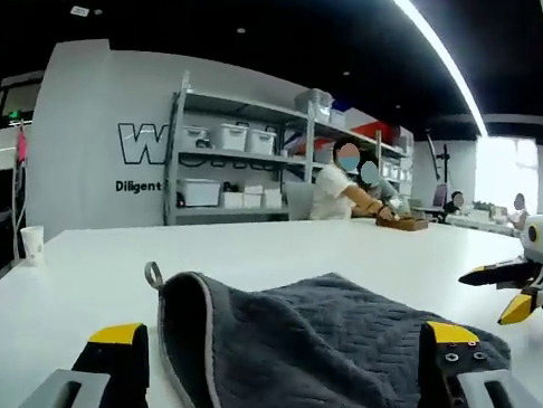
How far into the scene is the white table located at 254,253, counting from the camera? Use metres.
Approx. 0.622 metres

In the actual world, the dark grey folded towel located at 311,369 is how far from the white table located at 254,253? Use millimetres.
Approx. 457 millimetres

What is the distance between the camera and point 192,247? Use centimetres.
Approx. 63.5 centimetres

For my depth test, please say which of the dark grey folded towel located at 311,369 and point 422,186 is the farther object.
Point 422,186

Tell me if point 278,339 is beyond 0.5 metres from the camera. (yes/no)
No

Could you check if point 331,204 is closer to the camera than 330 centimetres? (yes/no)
Yes

